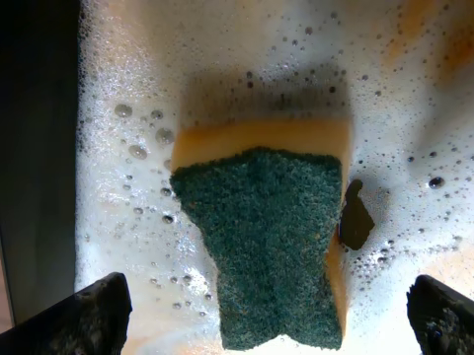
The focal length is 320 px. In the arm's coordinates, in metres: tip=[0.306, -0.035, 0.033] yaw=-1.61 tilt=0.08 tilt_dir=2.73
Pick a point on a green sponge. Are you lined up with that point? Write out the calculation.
Green sponge: pixel (262, 242)
Spot straight below the gripper: (266, 268)
Gap right in the picture ≈ -0.001 m
Gap up in the picture ≈ 0.011 m
Picture right, in the arm's axes = (cos(yaw), sin(yaw)) = (cos(-1.61), sin(-1.61)) = (-0.039, -0.999)
Picture up, in the arm's axes = (-sin(yaw), cos(yaw)) = (0.999, -0.039)
Move = gap right × picture right + gap up × picture up = -0.001 × (-0.039, -0.999) + 0.011 × (0.999, -0.039) = (0.011, 0.001) m
New position = tip + move = (0.306, -0.035) + (0.011, 0.001) = (0.317, -0.034) m
Length of the move = √(0.011² + 0.001²) = 0.011 m
Lined up (within 0.02 m)? 0.011 < 0.02, so yes
